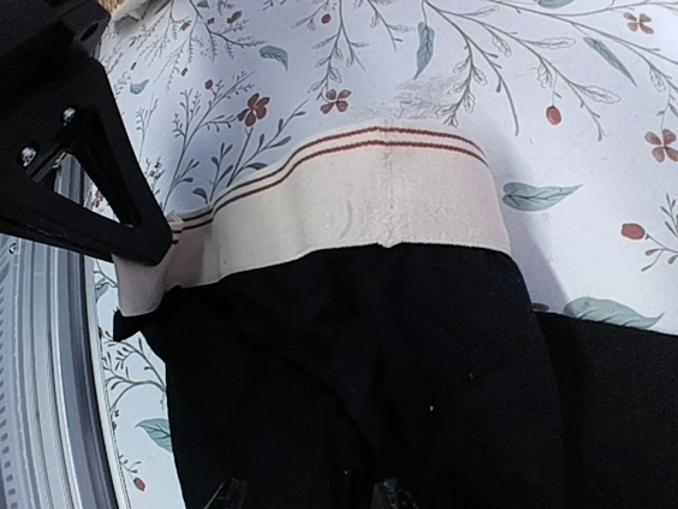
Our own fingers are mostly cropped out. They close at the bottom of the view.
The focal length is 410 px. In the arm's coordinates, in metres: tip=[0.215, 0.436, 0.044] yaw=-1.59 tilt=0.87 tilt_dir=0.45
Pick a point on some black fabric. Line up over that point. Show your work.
Black fabric: pixel (328, 370)
Where the gripper would land: (346, 481)
Error right in the image ≈ -0.002 m
Error up in the image ≈ 0.034 m
Image right, in the arm's axes = (cos(yaw), sin(yaw)) = (cos(-1.59), sin(-1.59)) = (-0.019, -1.000)
Image up, in the arm's axes = (-sin(yaw), cos(yaw)) = (1.000, -0.019)
Move = error right * image right + error up * image up = -0.002 * (-0.019, -1.000) + 0.034 * (1.000, -0.019) = (0.034, 0.001) m
New position = tip + move = (0.215, 0.436) + (0.034, 0.001) = (0.249, 0.437) m
Distance to move = sqrt(0.034^2 + 0.001^2) = 0.034 m
Lined up before the move (within 0.02 m)? 0.034 >= 0.02, so no
